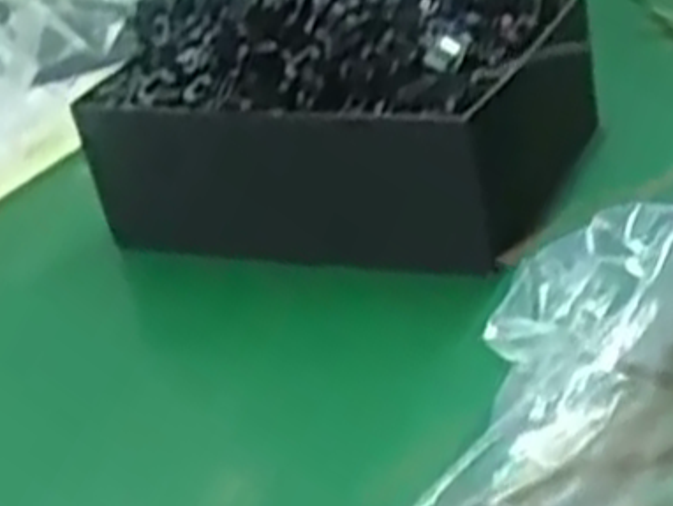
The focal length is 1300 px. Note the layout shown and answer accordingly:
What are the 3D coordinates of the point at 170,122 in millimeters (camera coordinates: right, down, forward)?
(-85, -68, 693)

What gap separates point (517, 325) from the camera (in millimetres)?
428

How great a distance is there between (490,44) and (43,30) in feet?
1.62

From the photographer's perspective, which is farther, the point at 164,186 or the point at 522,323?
the point at 164,186

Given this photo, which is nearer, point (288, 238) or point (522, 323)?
point (522, 323)

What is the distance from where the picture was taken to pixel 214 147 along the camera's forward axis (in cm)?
69.0

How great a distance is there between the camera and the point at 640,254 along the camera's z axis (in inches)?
16.36

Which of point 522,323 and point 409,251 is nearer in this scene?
point 522,323

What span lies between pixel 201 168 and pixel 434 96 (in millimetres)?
141

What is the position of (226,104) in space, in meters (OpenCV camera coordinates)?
(-0.055, -0.075, 0.671)

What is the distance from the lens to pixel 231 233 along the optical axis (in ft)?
2.36

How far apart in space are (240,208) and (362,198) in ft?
0.25

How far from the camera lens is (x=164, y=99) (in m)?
0.69

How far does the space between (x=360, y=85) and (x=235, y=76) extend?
65 millimetres

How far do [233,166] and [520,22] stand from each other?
6.73 inches

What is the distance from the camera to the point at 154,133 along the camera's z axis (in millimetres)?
701

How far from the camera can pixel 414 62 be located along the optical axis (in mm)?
665

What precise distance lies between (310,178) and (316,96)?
44 mm

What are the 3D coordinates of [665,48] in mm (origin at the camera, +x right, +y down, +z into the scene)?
(444, -278, 1726)

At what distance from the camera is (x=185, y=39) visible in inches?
28.04

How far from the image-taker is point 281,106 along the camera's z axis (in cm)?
66.3
